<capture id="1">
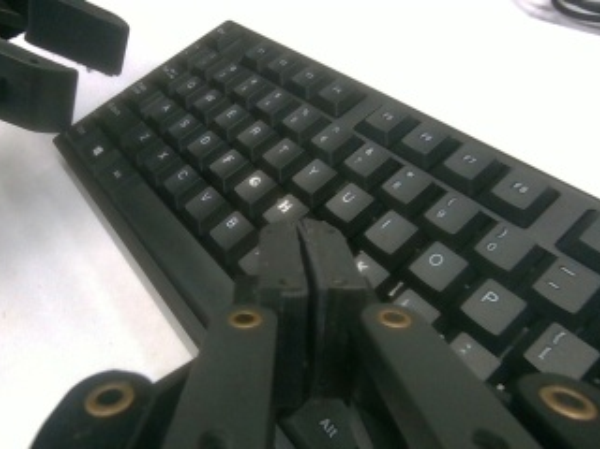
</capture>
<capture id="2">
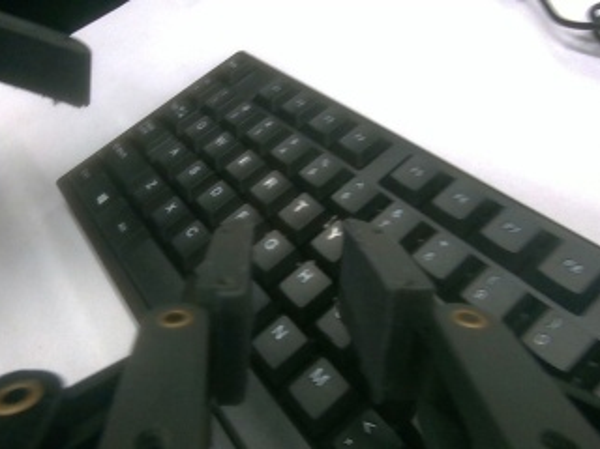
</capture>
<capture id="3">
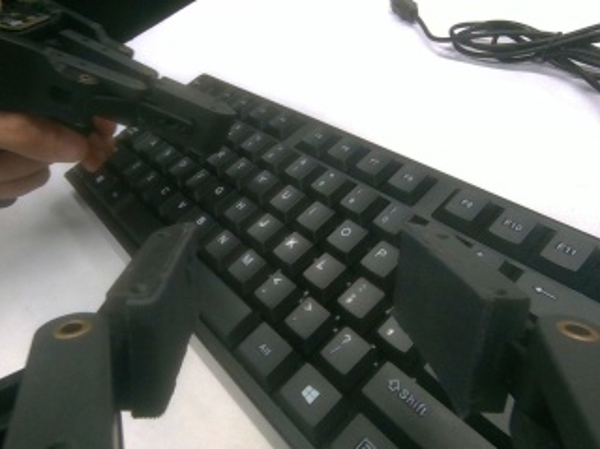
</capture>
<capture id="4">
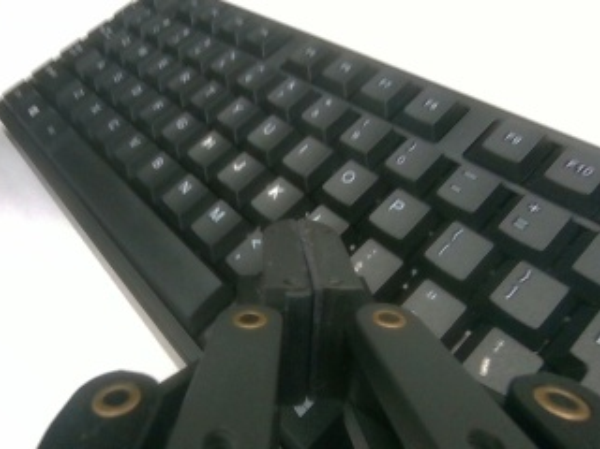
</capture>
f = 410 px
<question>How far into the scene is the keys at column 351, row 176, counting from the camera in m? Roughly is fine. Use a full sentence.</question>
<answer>The estimated depth of the keys at column 351, row 176 from the camera is 0.13m.</answer>
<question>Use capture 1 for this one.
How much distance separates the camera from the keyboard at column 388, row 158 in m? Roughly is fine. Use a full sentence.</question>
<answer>In camera coordinates, the keyboard at column 388, row 158 has a depth of 0.16m.</answer>
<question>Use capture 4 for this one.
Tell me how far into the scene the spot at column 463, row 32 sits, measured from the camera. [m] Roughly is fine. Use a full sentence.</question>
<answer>The spot at column 463, row 32 is at a depth of 0.20m.</answer>
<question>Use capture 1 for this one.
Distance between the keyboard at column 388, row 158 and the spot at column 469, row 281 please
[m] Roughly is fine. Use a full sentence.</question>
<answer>The vector from the keyboard at column 388, row 158 to the spot at column 469, row 281 has a length of 0.05m.</answer>
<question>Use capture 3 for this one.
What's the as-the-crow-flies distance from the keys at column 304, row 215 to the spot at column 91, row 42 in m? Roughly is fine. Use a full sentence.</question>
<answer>The vector from the keys at column 304, row 215 to the spot at column 91, row 42 has a length of 0.13m.</answer>
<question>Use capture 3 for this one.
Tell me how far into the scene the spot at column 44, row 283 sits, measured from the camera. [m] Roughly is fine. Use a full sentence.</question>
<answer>From the lens, the spot at column 44, row 283 is about 0.22m away.</answer>
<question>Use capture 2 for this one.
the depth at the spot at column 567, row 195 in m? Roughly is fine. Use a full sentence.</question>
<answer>The scene depth at the spot at column 567, row 195 is 0.17m.</answer>
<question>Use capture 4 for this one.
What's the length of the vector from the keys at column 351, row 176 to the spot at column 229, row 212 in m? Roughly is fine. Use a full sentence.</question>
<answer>Measured point to point, the keys at column 351, row 176 and the spot at column 229, row 212 are 0.04m apart.</answer>
